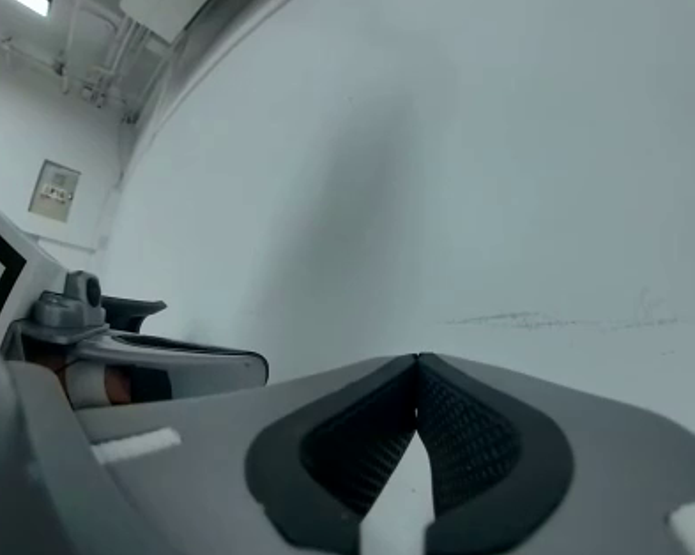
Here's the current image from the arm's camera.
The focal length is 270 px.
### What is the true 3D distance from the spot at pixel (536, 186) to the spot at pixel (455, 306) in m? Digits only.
0.136

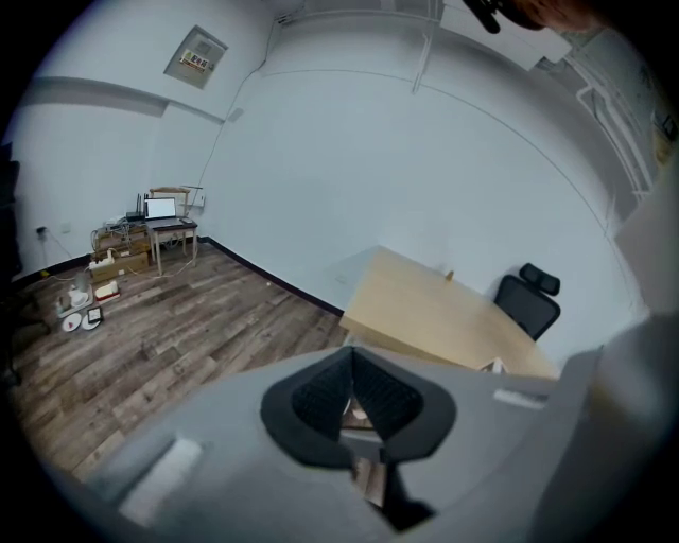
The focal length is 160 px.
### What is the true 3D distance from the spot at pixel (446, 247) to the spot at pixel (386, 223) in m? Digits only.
0.484

